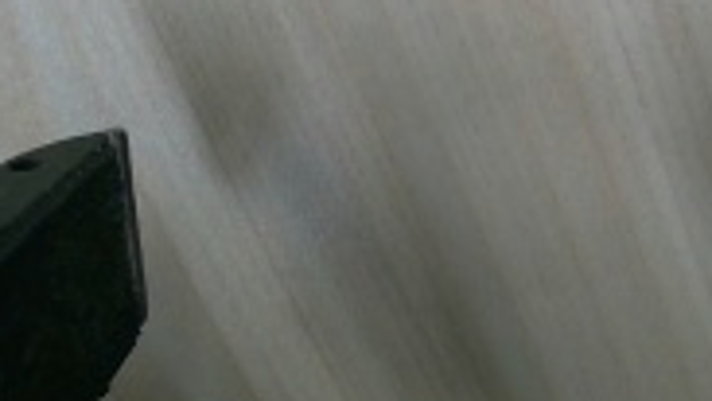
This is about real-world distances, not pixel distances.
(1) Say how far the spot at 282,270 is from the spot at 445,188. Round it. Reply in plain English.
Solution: The segment joining the spot at 282,270 and the spot at 445,188 has a length of 3 centimeters.
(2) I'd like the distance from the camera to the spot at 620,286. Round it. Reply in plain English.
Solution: Seen from the camera, the spot at 620,286 lies at a depth of 12 centimeters.
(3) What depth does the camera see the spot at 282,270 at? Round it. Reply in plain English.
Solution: The range from the camera to the spot at 282,270 is 13 centimeters.
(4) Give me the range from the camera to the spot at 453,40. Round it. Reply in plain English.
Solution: The estimated depth of the spot at 453,40 from the camera is 11 centimeters.
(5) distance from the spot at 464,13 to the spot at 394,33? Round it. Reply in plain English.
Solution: Straight-line distance, the spot at 464,13 to the spot at 394,33: 1 centimeter.
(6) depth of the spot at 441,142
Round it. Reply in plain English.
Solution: From the lens, the spot at 441,142 is about 12 centimeters away.
